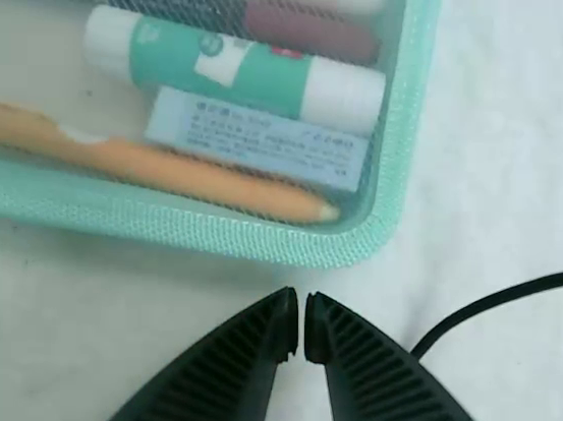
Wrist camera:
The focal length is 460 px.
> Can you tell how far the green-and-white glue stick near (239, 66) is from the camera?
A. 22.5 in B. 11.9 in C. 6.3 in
C
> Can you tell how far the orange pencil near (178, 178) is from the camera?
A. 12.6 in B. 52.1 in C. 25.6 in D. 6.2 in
D
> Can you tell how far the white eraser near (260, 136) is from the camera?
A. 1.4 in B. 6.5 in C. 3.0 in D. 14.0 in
B
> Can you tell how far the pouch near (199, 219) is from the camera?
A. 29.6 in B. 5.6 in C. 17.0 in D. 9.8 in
B
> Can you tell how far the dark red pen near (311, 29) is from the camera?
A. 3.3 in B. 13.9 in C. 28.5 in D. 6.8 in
D
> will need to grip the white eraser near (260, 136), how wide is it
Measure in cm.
2.1 cm
